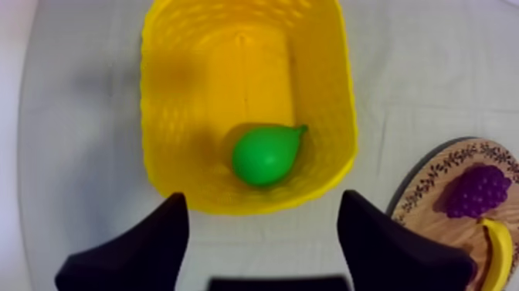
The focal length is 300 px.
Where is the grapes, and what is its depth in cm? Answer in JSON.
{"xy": [479, 190], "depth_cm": 32.9}
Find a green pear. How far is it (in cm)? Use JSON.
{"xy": [265, 155], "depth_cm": 30.4}
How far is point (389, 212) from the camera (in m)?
0.38
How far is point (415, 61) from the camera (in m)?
0.38
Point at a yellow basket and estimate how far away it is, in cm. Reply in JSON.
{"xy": [328, 93], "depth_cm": 30.3}
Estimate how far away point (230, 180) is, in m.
0.33
